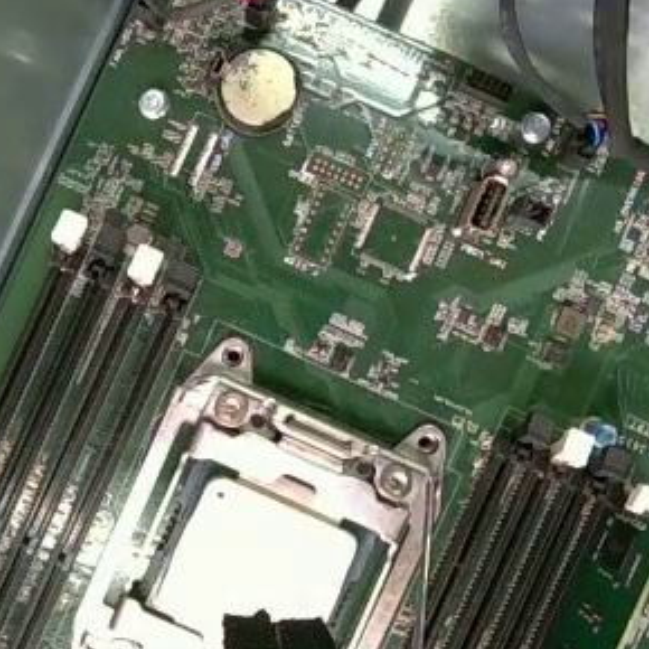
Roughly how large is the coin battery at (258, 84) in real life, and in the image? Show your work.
Actual size ≈ 2.3 cm
Opposite edges: (258, 48), (258, 135)
Apparent size = 135 - 48 = 87 px
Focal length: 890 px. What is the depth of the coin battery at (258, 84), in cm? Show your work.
Depth = focal length × actual size / apparent size = 890 × 2.3 / 87 = 23.5 cm
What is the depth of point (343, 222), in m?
0.234
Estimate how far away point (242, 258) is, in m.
0.234
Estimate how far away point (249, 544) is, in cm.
22.4
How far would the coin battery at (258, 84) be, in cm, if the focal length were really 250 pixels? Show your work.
Depth = focal length × actual size / apparent size = 250 × 2.3 / 87 = 6.6 cm
